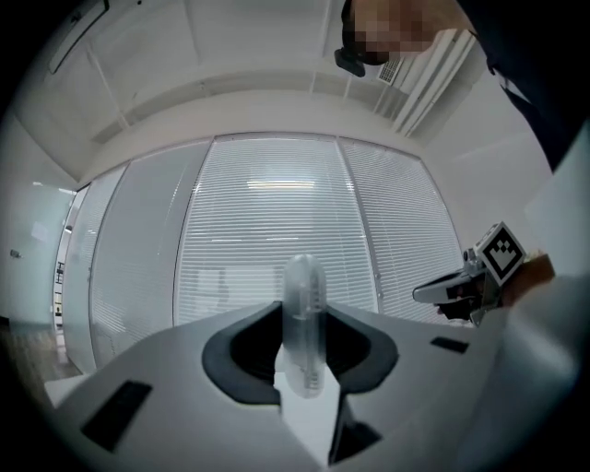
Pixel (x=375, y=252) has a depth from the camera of 69.7 cm.
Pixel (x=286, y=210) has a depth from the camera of 72.1 cm.
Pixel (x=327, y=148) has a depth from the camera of 93.1 cm.
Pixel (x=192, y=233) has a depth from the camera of 62.4 cm.
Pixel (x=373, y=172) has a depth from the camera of 90.3 cm.
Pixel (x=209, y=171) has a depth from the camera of 76.0 cm.
